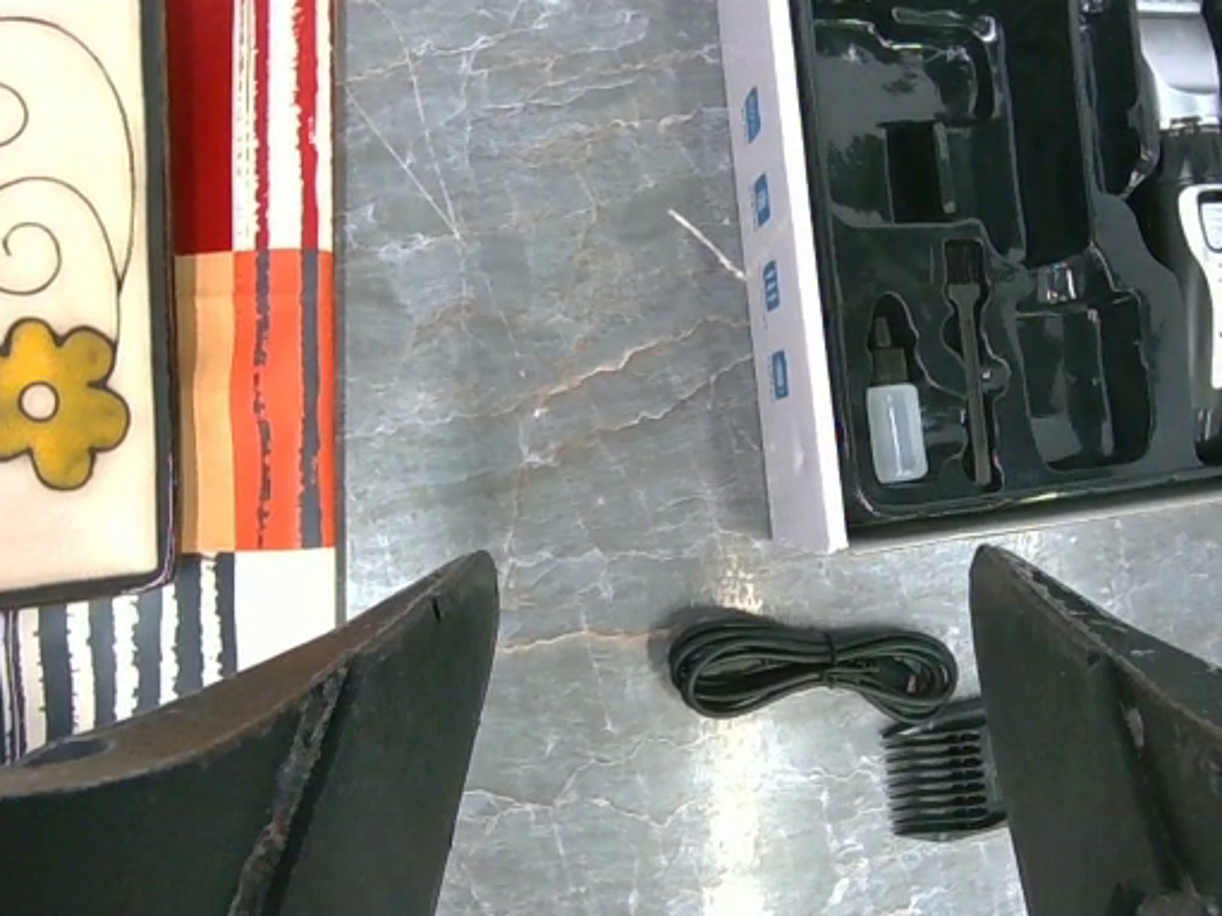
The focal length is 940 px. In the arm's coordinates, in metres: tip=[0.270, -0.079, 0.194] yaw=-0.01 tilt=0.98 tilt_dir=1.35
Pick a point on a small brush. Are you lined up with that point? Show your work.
Small brush: pixel (964, 259)
Going straight down, the gripper lands at: (584, 546)
Gap right in the picture ≈ 0.119 m
Gap up in the picture ≈ 0.095 m
Picture right, in the arm's axes = (cos(yaw), sin(yaw)) = (cos(-0.01), sin(-0.01)) = (1.000, -0.010)
Picture up, in the arm's axes = (-sin(yaw), cos(yaw)) = (0.010, 1.000)
Move = gap right * picture right + gap up * picture up = 0.119 * (1.000, -0.010) + 0.095 * (0.010, 1.000) = (0.120, 0.094) m
Goal = tip + move = (0.270, -0.079) + (0.120, 0.094) = (0.390, 0.015) m
Length of the move = sqrt(0.120^2 + 0.094^2) = 0.152 m
Lined up (within 0.02 m)? 0.152 >= 0.02, so no
